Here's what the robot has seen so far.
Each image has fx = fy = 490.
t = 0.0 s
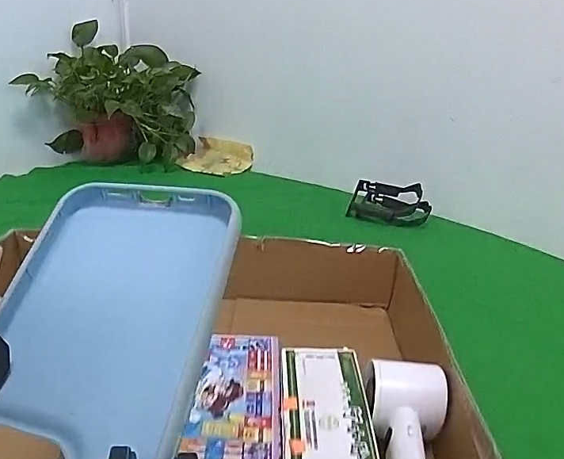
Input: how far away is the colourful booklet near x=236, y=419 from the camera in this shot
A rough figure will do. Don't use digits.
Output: thirty centimetres
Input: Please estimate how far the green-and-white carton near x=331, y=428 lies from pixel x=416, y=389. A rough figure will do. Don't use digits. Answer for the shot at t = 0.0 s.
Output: seven centimetres
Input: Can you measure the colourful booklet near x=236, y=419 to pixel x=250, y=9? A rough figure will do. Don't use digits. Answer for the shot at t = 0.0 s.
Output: one hundred three centimetres
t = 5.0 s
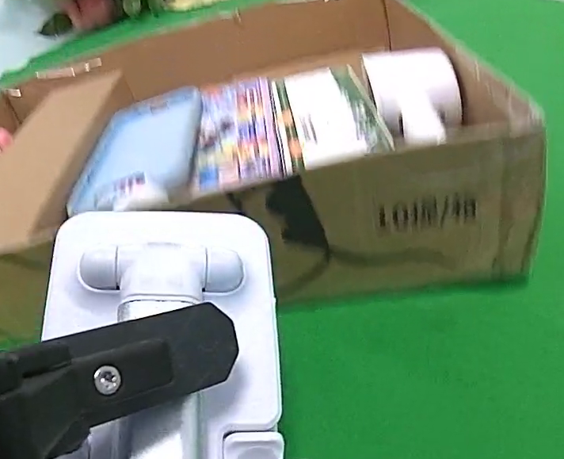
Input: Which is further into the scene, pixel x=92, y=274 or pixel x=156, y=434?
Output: pixel x=92, y=274
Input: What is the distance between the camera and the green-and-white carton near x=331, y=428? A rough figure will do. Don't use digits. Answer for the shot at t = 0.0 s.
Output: thirty centimetres
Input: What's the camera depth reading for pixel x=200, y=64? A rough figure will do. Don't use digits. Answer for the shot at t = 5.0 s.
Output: fifty-one centimetres
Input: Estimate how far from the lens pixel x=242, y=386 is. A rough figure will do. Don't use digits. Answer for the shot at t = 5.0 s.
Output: twelve centimetres
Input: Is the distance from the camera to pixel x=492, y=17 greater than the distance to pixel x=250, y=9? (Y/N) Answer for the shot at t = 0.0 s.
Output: N
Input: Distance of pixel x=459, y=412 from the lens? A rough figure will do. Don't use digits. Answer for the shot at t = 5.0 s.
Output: eighteen centimetres
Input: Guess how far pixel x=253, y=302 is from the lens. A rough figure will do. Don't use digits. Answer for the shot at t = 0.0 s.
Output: fifty-three centimetres
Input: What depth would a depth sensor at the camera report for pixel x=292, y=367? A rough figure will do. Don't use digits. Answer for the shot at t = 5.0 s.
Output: twenty-one centimetres
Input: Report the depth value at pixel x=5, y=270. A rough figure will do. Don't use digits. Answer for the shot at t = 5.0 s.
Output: twenty-two centimetres
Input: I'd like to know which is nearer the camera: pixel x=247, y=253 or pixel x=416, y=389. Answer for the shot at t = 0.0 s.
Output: pixel x=416, y=389
